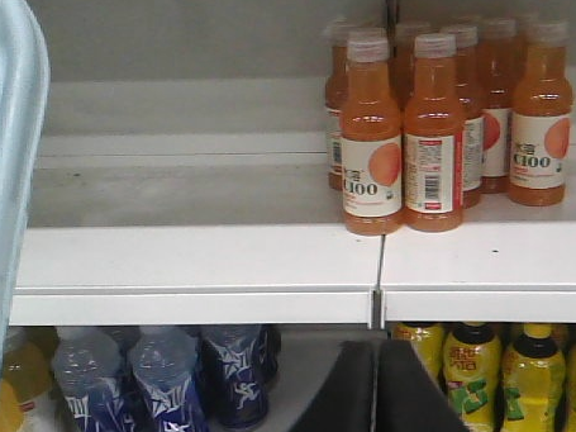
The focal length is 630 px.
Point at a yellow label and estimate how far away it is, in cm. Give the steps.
Location: (533, 381)
Endpoints: (504, 399), (555, 407)
Size in pixels = √((555 − 504)² + (407 − 399)²) = 52 px
True size ≈ 5.5 cm
Distance = focal length × true size / size in pixels = 630 × 5.5 / 52 = 66.6 cm
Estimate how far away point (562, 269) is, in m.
0.577
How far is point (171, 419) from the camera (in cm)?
72.2
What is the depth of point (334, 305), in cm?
56.8
